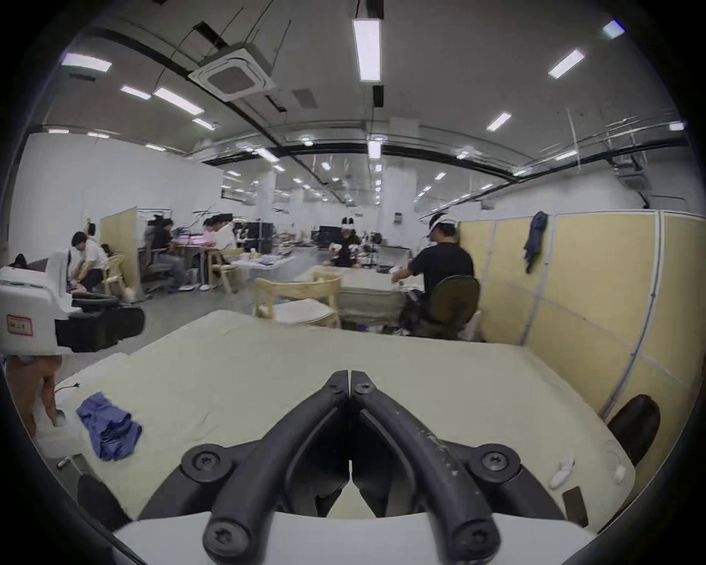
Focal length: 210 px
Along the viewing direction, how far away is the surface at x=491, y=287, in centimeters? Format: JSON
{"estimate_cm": 202.0}
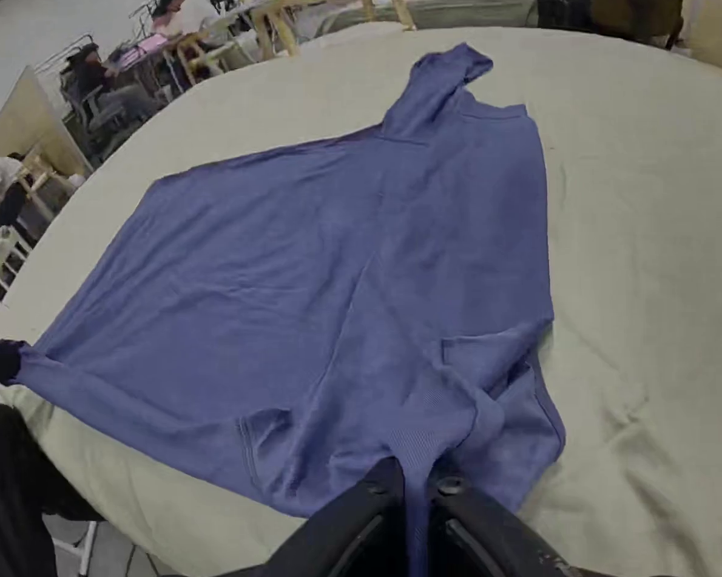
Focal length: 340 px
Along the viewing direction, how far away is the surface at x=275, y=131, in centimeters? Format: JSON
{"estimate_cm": 49.2}
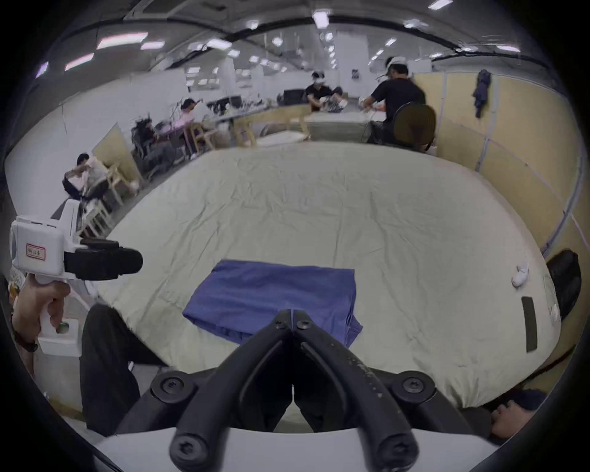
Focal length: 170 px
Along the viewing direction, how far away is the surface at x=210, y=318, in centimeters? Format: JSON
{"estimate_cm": 23.0}
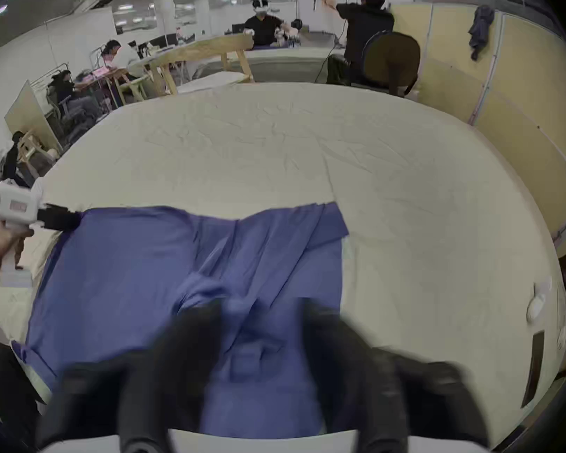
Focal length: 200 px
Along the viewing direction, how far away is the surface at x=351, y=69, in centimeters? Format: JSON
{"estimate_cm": 95.5}
